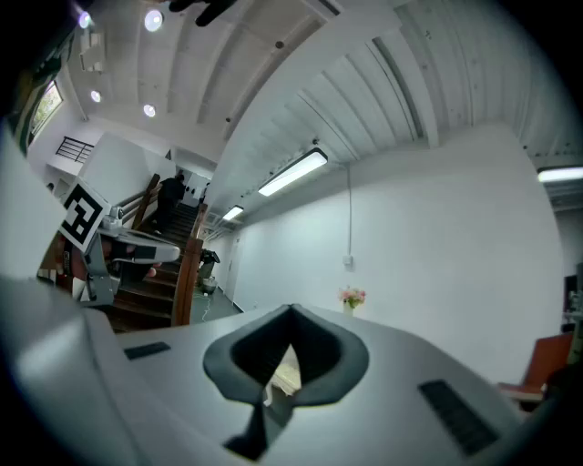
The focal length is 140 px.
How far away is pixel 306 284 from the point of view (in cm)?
161.6

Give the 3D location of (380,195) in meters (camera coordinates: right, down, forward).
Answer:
(0.870, -0.378, 1.203)

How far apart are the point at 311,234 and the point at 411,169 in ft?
4.395

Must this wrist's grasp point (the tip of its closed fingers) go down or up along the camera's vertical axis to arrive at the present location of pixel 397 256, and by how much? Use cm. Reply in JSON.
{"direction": "down", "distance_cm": 13.4}

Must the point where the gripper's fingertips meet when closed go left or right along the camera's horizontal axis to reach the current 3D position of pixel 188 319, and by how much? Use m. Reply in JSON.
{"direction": "left", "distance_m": 1.072}

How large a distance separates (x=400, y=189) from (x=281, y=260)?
1.812 metres

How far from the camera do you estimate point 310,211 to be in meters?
1.967

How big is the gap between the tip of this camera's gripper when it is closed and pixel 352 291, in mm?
751

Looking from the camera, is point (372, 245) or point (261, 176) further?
point (261, 176)

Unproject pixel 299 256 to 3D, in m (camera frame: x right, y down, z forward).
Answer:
(0.094, 0.317, 1.876)

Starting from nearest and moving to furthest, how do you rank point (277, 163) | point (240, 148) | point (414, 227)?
1. point (414, 227)
2. point (240, 148)
3. point (277, 163)

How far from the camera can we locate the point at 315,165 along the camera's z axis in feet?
4.325

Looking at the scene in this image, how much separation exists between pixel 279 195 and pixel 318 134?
1.543 m

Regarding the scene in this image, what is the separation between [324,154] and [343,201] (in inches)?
23.35

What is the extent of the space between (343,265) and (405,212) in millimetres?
757

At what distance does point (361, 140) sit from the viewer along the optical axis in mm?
1267

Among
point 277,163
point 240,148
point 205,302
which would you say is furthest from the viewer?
point 205,302

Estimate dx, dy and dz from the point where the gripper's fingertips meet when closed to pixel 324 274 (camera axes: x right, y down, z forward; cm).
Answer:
(36.4, 40.2, 135.6)

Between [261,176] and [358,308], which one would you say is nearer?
[358,308]

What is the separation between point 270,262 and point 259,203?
1.524 metres

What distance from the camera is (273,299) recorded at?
201.1 centimetres

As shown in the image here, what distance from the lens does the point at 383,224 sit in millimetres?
1112

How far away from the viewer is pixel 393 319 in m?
0.816

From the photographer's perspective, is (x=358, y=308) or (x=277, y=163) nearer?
(x=358, y=308)

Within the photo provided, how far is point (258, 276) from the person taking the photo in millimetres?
2591

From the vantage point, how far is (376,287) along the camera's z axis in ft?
3.315

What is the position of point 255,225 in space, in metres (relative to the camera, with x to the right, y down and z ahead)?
(-0.939, -0.204, 3.427)
